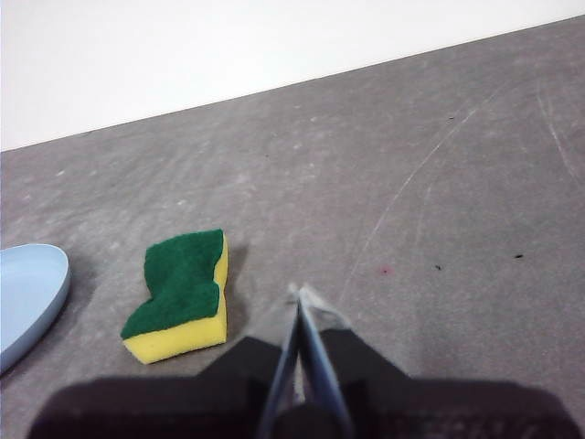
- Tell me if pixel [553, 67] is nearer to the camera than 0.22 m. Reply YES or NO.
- NO
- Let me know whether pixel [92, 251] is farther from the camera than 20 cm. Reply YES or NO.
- YES
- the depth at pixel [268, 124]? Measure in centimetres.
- 61.9 cm
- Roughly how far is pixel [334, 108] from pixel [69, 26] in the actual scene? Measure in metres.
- 0.523 m
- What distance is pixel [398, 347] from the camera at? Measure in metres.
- 0.249 m
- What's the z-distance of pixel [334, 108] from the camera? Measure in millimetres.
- 607 mm
